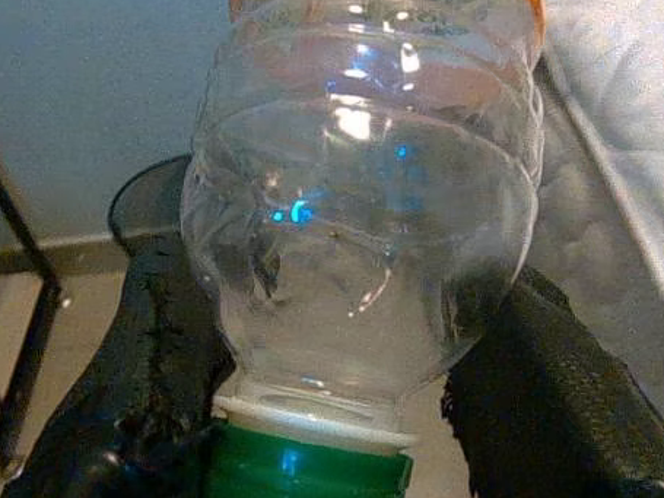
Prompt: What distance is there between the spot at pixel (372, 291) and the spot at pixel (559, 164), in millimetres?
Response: 455mm.

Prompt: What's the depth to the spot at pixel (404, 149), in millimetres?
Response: 70mm.

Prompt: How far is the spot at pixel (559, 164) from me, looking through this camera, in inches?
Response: 19.0in.

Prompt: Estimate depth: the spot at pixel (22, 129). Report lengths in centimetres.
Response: 89.5cm.

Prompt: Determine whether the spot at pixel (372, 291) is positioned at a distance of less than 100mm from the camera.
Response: Yes.

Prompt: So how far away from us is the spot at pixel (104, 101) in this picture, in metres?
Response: 0.879m.

